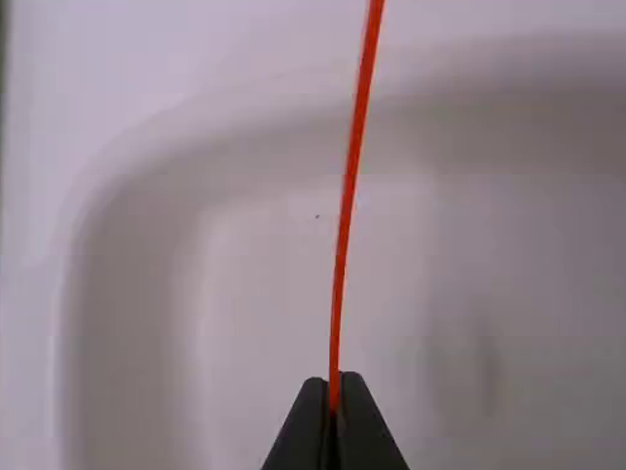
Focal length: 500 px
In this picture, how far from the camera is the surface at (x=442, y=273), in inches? 5.2 in
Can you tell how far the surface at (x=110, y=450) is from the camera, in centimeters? 15.5 cm
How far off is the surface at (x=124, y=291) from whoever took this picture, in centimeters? 16.1 cm
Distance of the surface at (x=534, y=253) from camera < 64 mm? Nope
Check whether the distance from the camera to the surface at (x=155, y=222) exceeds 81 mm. Yep
